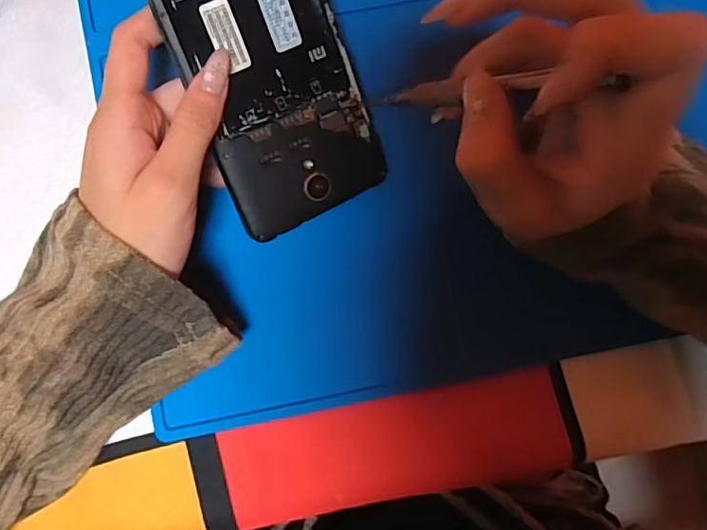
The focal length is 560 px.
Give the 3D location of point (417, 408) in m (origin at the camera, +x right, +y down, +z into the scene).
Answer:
(0.027, 0.067, 0.292)

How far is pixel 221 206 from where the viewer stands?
26.0cm

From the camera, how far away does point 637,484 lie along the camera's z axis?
110.7 cm

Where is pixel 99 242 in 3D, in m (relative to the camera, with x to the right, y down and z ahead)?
(-0.094, -0.008, 0.194)

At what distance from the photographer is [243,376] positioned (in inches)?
10.73

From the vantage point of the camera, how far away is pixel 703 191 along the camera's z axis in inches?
10.12

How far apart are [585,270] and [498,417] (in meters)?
0.086

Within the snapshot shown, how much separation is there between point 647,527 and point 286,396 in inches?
40.64

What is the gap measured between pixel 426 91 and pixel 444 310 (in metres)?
0.117

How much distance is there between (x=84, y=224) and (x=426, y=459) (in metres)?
0.194

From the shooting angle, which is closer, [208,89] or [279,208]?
[208,89]

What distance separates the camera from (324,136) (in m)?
0.250

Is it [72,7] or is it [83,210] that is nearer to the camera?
[83,210]

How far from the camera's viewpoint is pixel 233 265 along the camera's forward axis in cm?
26.6

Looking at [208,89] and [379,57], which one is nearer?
[208,89]

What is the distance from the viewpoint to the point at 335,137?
0.252 metres

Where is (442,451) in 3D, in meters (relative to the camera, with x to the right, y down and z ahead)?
(0.038, 0.086, 0.293)

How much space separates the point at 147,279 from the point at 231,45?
10.4 cm

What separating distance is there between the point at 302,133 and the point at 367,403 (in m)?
0.135

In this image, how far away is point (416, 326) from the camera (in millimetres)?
289

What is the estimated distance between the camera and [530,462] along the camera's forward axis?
300mm
